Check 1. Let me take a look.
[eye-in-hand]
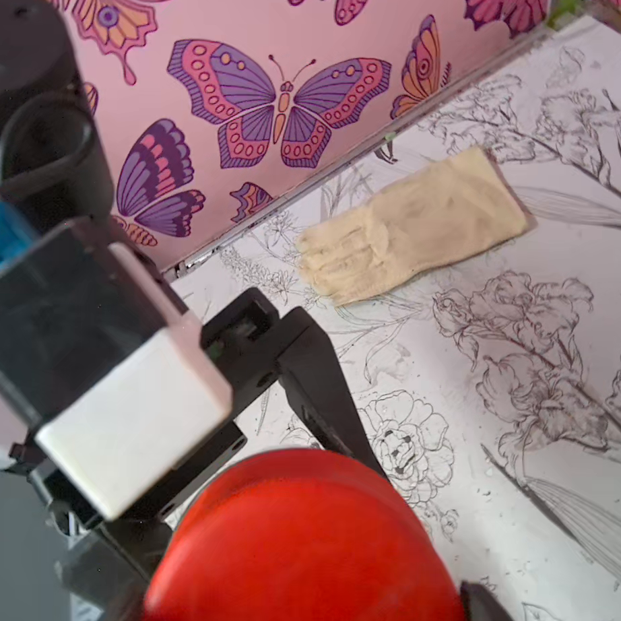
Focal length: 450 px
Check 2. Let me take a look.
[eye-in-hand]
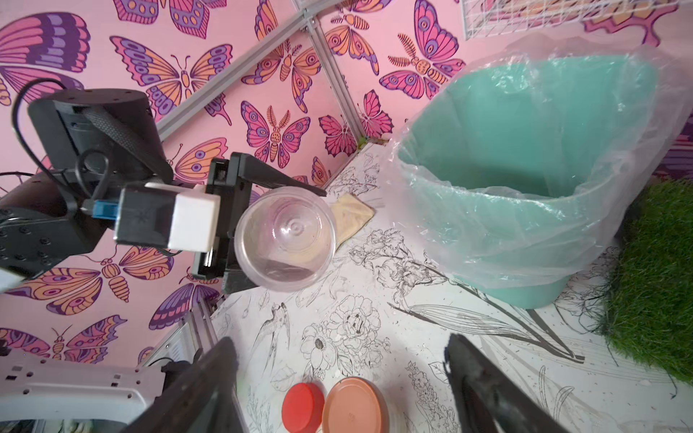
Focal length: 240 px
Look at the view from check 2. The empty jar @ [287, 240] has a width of 3 in.
